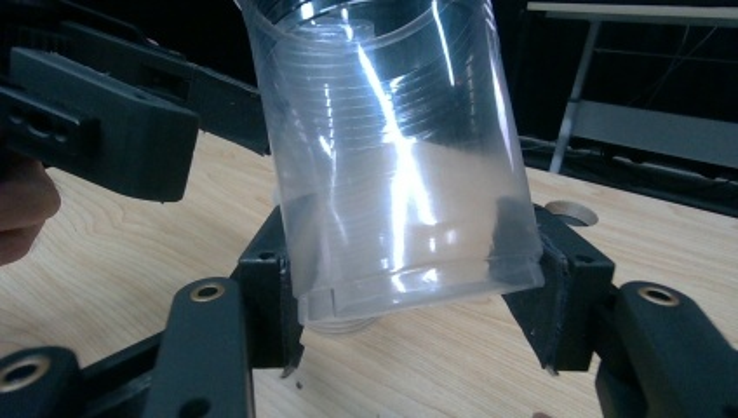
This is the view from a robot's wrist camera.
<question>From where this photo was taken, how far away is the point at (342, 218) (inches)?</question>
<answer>2.7 in</answer>
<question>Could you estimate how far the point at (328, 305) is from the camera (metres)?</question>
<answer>0.068 m</answer>
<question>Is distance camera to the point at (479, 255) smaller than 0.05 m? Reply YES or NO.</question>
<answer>NO</answer>
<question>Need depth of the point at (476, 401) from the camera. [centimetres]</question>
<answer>21.1 cm</answer>
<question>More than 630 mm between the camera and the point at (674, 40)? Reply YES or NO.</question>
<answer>YES</answer>
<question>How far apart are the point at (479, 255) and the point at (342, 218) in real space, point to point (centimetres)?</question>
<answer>2.5 cm</answer>
